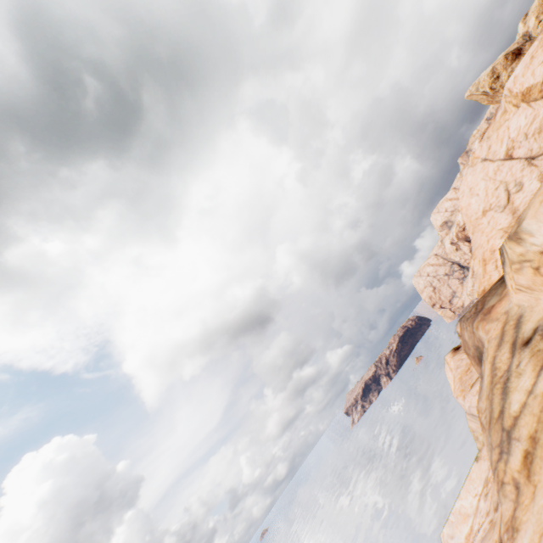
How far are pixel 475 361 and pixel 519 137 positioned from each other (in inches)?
550

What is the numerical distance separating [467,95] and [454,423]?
91218mm

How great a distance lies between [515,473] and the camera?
6.44 m

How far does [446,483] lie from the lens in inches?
2128

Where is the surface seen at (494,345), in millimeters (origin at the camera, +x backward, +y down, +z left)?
(-9383, 2566, -7697)

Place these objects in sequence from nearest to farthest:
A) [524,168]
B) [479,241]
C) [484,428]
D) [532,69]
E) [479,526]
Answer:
[484,428]
[479,526]
[532,69]
[524,168]
[479,241]

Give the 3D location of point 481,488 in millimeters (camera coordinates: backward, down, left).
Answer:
(-13656, 10904, -10562)

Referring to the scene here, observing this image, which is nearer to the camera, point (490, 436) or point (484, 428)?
point (490, 436)

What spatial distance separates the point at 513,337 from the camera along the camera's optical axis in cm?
859

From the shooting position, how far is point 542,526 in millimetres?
5004

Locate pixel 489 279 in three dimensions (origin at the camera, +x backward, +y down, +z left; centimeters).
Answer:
(-1755, 52, -1406)

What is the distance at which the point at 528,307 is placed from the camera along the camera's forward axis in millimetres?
8633

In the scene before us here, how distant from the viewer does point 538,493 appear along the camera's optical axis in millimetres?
5602

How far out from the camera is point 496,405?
8023mm

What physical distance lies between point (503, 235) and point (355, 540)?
95.4 meters

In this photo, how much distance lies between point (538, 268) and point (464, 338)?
6.69 meters

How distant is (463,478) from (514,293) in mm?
62652

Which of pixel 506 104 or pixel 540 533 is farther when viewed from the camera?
pixel 506 104

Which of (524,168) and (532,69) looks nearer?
(532,69)

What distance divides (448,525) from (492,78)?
98.6 meters

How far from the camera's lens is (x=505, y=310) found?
9.81 meters

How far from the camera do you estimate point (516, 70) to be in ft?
48.8

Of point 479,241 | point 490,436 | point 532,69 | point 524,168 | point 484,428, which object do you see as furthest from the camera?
point 479,241
